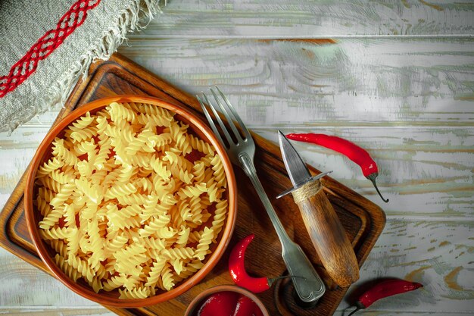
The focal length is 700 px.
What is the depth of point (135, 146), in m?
0.565
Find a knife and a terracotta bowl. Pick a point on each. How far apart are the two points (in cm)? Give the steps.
Knife: pixel (319, 218), depth ≈ 58.0 cm
Terracotta bowl: pixel (114, 294), depth ≈ 58.9 cm
Difference in the image plane ≈ 18.3 cm
Depth difference = 58.9 - 58.0 = 0.9 cm
Straight-line distance = √(difference in the image plane² + depth difference²) = √(18.3² + 0.9²) = 18.3 cm
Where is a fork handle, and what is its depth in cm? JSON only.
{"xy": [288, 247], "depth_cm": 61.0}
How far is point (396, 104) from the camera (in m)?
0.662
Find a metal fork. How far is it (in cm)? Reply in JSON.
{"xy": [246, 162], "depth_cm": 61.5}
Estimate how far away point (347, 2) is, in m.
0.660
